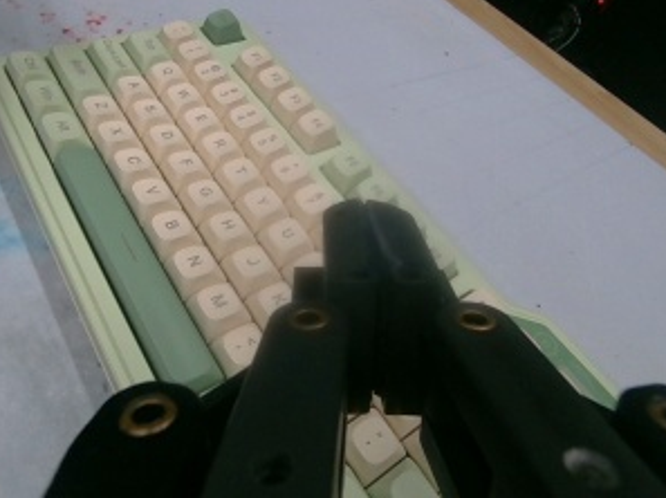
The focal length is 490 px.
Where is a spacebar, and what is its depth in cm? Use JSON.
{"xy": [180, 360], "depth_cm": 15.6}
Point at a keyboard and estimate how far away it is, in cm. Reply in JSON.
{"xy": [187, 158], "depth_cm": 21.0}
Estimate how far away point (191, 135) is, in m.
0.223
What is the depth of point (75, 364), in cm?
17.4
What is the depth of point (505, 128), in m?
0.343
